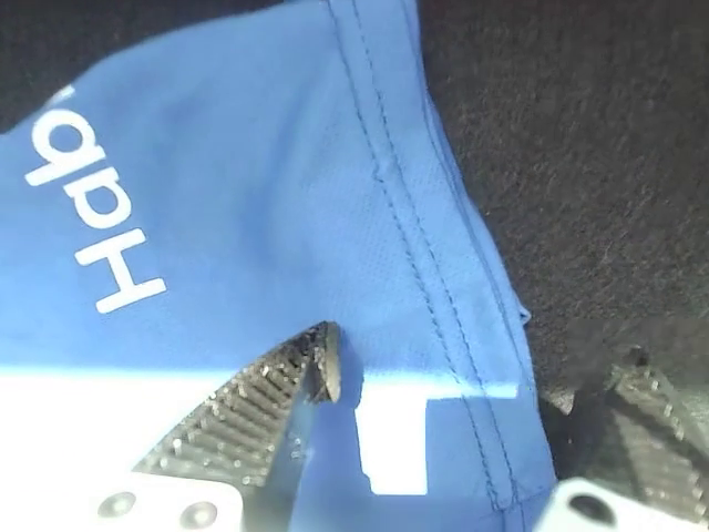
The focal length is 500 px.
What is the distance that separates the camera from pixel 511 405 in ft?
0.427

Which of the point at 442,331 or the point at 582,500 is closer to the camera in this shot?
the point at 582,500

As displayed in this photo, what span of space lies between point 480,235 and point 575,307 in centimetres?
3.9

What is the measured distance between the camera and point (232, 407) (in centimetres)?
10.0

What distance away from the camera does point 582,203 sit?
0.491 feet

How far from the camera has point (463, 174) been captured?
153mm

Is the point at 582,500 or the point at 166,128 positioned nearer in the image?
the point at 582,500

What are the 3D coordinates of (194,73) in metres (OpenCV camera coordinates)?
(-0.046, -0.055, 0.149)

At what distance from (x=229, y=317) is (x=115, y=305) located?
1.28 inches

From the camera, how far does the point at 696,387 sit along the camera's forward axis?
148mm

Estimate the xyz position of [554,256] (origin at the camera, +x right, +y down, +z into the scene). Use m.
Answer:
(0.062, -0.001, 0.152)

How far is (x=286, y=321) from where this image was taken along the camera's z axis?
138 mm

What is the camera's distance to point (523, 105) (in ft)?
0.495

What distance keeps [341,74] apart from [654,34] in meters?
0.092

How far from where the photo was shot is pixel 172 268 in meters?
0.142

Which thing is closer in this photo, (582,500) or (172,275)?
(582,500)

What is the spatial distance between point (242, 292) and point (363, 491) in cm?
6.2

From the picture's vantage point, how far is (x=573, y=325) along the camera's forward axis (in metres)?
0.152

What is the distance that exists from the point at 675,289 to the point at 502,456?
0.072 metres

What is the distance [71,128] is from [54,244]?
0.114 feet

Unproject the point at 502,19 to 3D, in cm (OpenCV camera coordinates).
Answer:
(4.6, -7.3, 15.3)
